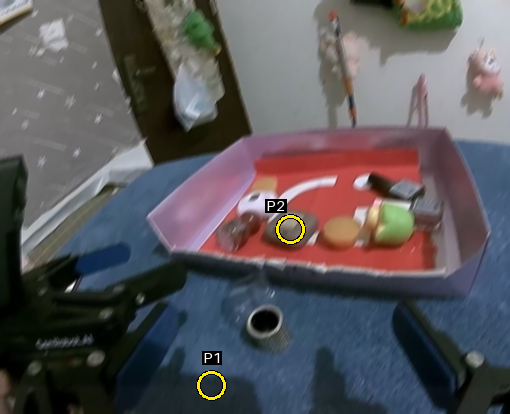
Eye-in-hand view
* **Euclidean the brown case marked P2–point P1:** 16 cm
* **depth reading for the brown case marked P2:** 26 cm
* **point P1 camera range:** 16 cm
